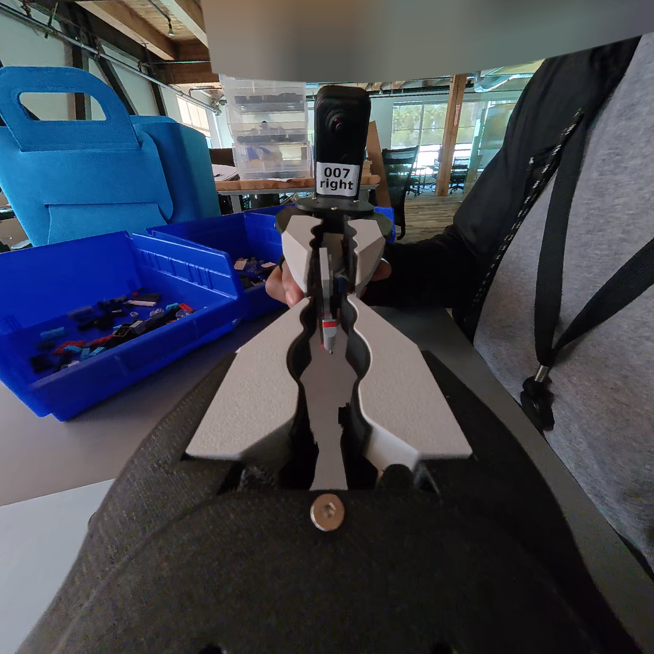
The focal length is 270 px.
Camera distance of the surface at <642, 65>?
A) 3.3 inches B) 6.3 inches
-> B)
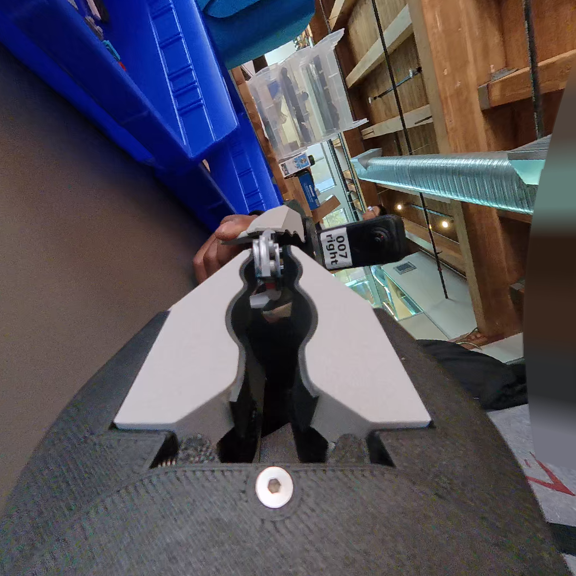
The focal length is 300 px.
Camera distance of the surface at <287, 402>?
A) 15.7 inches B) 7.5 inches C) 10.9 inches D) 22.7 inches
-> A)
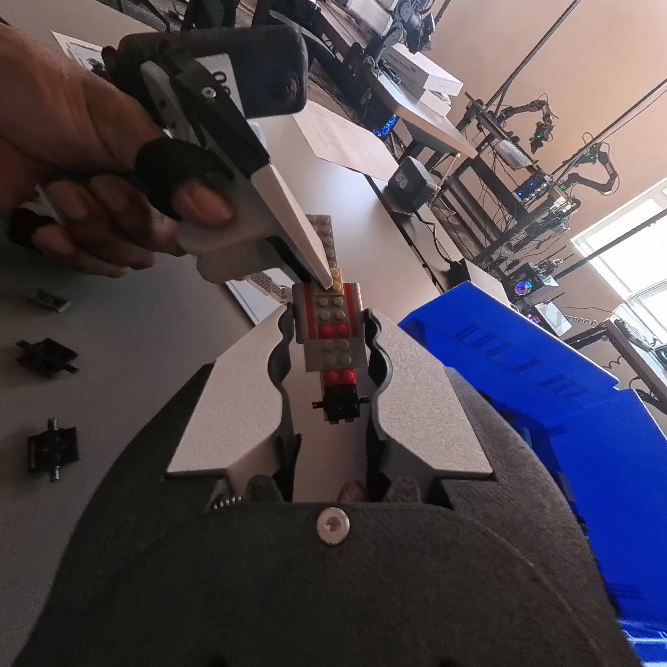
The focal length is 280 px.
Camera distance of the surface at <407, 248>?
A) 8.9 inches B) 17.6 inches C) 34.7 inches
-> B)
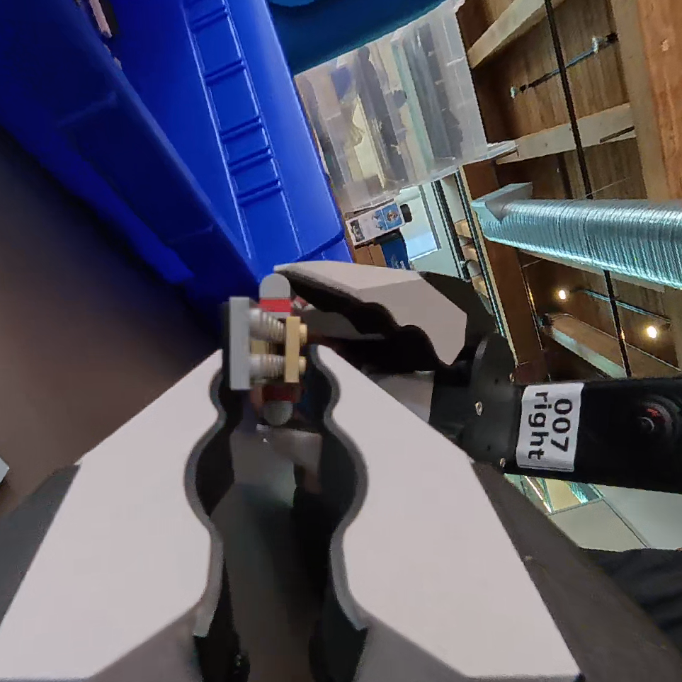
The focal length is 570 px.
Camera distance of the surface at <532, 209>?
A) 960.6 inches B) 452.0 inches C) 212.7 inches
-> C)
